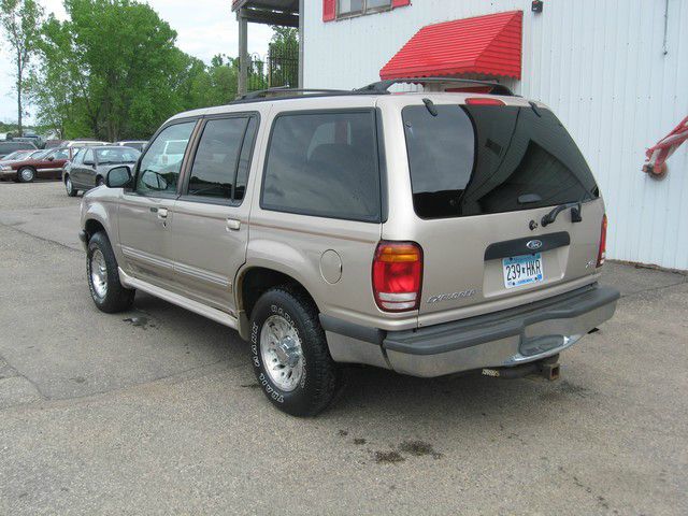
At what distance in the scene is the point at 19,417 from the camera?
4023mm

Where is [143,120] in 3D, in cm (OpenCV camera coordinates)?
(-1638, -1120, 5369)

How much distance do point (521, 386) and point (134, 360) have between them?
2.88 m

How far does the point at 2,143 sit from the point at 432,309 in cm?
3826

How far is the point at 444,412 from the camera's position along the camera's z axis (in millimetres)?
4109

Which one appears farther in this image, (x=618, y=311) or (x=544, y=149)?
(x=618, y=311)

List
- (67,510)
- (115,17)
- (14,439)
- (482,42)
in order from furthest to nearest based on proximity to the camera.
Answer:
(115,17), (482,42), (14,439), (67,510)

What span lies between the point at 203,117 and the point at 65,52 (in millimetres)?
51826

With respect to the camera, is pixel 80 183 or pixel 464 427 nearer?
pixel 464 427

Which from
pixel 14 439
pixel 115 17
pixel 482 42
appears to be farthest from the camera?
pixel 115 17

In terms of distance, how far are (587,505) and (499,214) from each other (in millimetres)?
1504

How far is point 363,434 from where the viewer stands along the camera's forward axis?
12.5 ft

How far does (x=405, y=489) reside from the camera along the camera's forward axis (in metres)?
3.21

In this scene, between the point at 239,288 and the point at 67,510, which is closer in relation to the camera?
the point at 67,510

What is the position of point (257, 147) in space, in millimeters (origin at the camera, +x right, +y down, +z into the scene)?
(-551, -701, 4184)

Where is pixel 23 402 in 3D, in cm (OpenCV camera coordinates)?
(-208, 94, 426)

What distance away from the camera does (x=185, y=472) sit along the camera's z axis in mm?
3373

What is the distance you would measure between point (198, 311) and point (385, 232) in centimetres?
206

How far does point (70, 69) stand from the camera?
166ft

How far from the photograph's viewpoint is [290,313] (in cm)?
379

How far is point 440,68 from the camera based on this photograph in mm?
9562

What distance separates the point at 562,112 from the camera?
368 inches

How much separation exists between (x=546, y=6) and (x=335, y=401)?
7.58 metres
